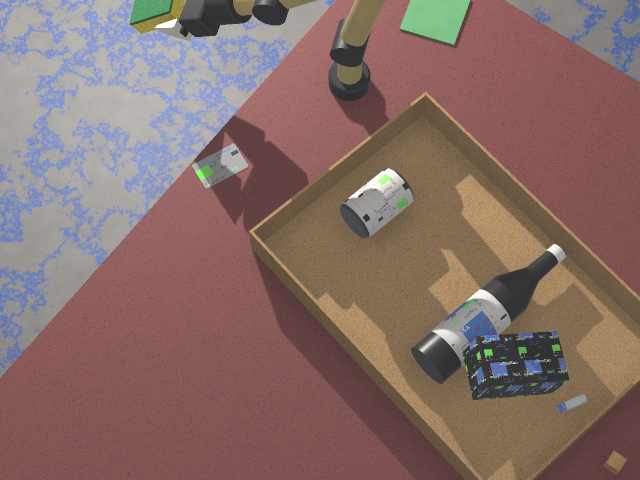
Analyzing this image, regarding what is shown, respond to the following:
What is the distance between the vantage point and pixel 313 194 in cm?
209.1

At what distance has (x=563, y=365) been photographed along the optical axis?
1.897 metres

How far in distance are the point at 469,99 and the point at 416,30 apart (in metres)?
0.170

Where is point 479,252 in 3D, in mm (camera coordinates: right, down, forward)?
(272, 21, 2080)

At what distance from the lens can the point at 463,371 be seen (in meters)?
1.999

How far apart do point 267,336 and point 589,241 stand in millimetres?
574

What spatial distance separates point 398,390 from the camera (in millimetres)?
1913

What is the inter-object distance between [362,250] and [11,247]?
4.038 ft

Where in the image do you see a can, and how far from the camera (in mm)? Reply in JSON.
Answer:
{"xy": [377, 203], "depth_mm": 2038}

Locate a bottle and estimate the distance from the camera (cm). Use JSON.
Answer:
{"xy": [482, 316], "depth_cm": 195.5}

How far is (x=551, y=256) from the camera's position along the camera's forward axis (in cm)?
202.0

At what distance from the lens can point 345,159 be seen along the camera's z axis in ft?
6.805

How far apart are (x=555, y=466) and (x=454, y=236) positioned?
0.421m

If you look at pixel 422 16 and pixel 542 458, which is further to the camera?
pixel 422 16

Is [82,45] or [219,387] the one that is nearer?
[219,387]

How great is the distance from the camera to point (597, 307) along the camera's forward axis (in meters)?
2.040

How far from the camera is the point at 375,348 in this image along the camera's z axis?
2015 mm

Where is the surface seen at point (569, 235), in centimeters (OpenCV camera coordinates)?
(41.2, -0.7, 201.9)
